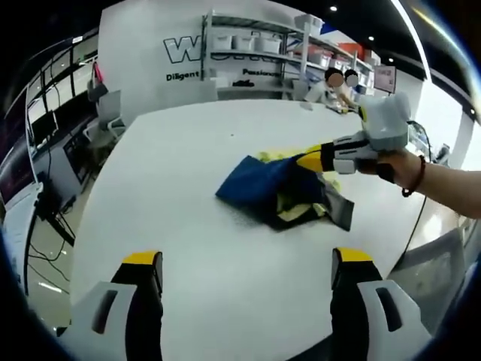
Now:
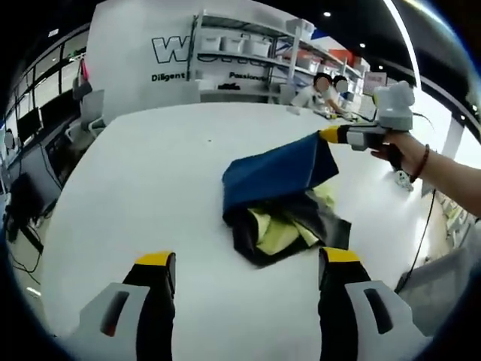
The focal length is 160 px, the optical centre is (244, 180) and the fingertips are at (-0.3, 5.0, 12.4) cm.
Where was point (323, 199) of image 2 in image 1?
[330, 182]
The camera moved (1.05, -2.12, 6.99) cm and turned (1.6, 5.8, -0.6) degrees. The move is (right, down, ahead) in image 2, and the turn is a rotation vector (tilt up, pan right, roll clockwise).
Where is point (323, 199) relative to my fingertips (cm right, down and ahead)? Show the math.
Same point in image 1: (330, 182)
Lens distortion: too large to triangulate
Depth ≈ 29.5 cm
Right of the camera ≈ 16.1 cm
Down from the camera ≈ 3.9 cm
Offset = (right, down, depth) − fingertips = (16.1, 3.9, 29.5) − (-0.3, 5.0, 12.4) = (16.4, -1.1, 17.1) cm
Would the fingertips close on that exact spot? no
